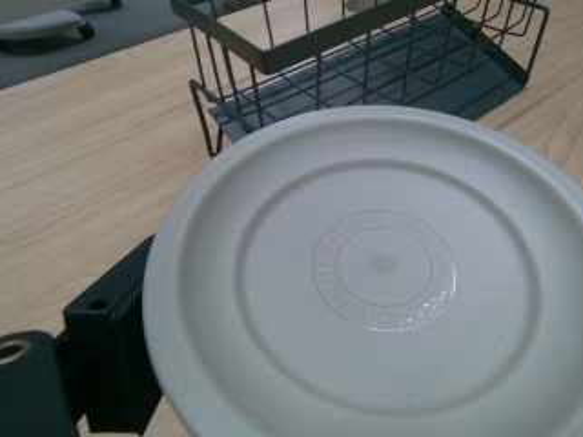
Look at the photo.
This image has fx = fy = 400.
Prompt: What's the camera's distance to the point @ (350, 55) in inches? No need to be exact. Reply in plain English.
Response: Somewhere near 12 inches.

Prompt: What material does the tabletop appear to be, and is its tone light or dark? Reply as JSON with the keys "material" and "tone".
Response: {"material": "wood", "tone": "light"}

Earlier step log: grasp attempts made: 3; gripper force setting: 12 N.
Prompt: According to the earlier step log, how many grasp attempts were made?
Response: The log says 3 grasp attempts were made.

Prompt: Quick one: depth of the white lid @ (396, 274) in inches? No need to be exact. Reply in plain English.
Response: I'd say 3 inches.

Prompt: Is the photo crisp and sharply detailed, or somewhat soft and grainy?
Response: The photo looks somewhat soft and grainy.

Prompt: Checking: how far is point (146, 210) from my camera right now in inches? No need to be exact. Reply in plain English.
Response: Somewhere near 9 inches.

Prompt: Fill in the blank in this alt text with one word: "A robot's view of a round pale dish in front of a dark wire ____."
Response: Basket

